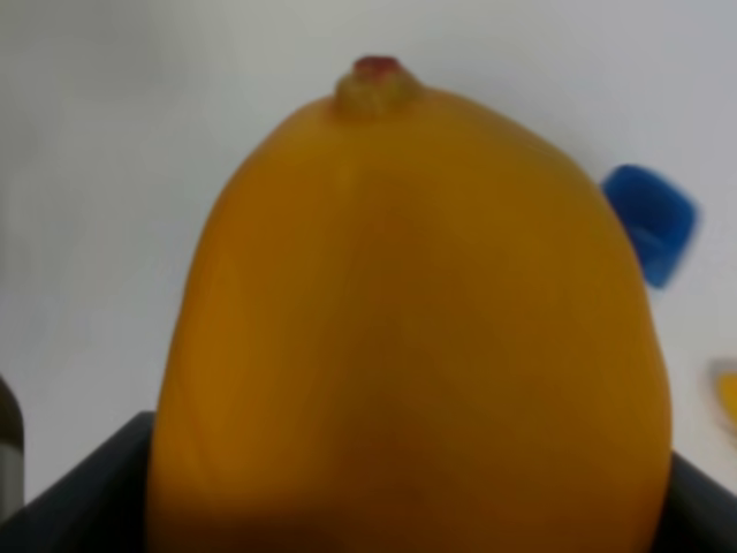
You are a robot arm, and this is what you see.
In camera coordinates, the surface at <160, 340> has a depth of 40.1 cm.
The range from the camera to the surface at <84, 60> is 39.6 cm.
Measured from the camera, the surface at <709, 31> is 39.9 cm away.
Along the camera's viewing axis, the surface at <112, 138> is 39.8 cm out.
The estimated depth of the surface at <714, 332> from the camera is 42.6 cm.
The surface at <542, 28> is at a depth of 40.0 cm.
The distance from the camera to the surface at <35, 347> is 39.6 cm.
